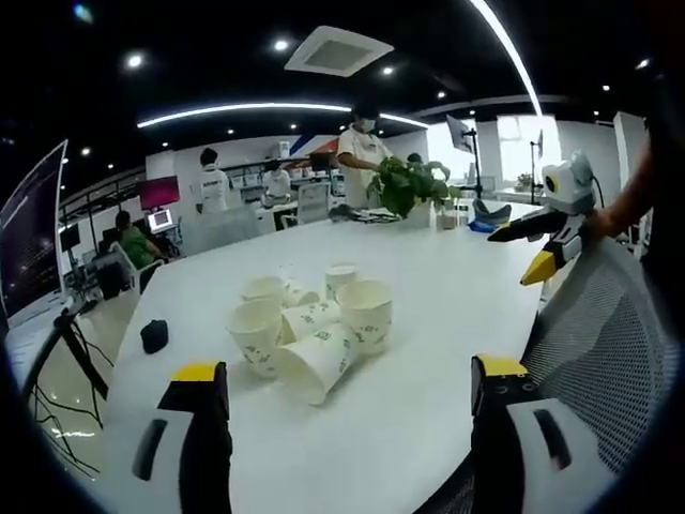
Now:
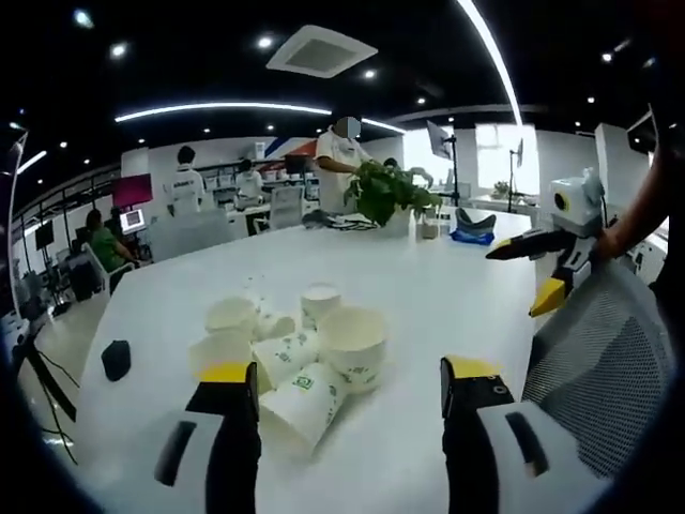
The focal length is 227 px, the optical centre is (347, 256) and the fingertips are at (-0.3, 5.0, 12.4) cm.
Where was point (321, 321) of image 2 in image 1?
[339, 290]
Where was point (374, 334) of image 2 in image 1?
[383, 297]
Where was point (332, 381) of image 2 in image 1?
[346, 336]
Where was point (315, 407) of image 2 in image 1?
[330, 355]
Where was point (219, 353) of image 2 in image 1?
[255, 314]
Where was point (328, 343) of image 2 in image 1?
[344, 305]
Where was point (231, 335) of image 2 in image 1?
[265, 301]
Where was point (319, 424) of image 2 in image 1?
[333, 371]
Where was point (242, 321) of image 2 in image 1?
[274, 292]
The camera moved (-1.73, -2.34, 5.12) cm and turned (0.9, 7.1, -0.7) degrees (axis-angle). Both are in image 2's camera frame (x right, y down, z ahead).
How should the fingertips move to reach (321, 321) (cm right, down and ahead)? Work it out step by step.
Match in image 1: (339, 290)
Lens distortion: too large to triangulate
Depth by eye ≈ 23.4 cm
Right of the camera ≈ -2.8 cm
Down from the camera ≈ 6.9 cm
From the fingertips = (right, down, depth) - fingertips = (-2.8, 6.9, 23.4) - (-0.3, 5.0, 12.4) = (-2.5, 1.9, 11.0) cm
Between the fingers? no
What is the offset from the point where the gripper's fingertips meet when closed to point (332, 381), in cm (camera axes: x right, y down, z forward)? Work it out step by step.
Match in image 1: (346, 336)
Lens distortion: too large to triangulate
Depth by eye ≈ 19.2 cm
Right of the camera ≈ -1.4 cm
Down from the camera ≈ 11.9 cm
From the fingertips = (right, down, depth) - fingertips = (-1.4, 11.9, 19.2) - (-0.3, 5.0, 12.4) = (-1.1, 6.9, 6.8) cm
Between the fingers? no
